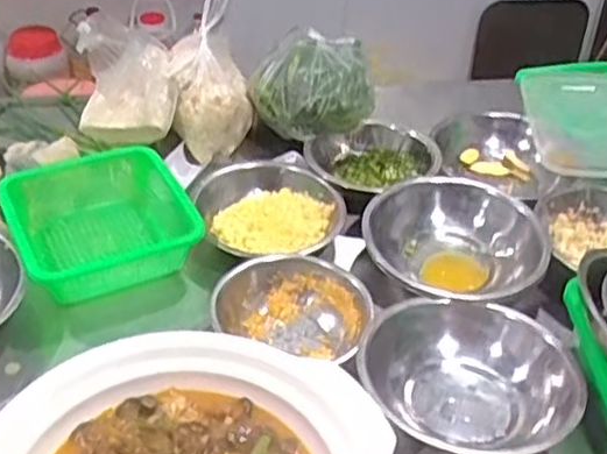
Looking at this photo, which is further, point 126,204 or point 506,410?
point 126,204

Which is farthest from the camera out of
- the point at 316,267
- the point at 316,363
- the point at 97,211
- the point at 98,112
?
the point at 98,112

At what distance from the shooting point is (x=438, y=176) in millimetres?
891

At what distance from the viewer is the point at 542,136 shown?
1.004m

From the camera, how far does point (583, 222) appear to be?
2.975ft

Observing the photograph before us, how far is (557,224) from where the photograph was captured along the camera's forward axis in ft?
2.941

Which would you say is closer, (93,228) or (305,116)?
(93,228)

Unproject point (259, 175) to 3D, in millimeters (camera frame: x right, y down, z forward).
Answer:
(-50, -58, 885)

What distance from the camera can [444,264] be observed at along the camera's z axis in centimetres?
85.1

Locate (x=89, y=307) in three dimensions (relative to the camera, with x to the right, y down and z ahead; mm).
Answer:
(-209, 79, 771)

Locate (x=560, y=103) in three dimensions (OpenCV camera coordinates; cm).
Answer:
(33.7, -16.3, 103.5)

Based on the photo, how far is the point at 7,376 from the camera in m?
0.709

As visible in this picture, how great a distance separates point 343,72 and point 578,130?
30.3 centimetres

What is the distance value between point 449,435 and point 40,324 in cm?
40.0

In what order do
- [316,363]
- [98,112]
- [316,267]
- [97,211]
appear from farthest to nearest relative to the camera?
[98,112]
[97,211]
[316,267]
[316,363]

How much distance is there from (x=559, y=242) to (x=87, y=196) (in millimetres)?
537

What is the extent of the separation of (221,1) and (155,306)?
16.44 inches

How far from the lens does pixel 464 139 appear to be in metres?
1.004

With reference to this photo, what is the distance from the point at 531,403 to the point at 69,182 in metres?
0.552

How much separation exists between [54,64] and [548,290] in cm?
175.7

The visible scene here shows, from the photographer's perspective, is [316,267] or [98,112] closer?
[316,267]

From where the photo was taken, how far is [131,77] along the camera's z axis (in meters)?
0.924

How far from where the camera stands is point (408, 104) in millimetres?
1144
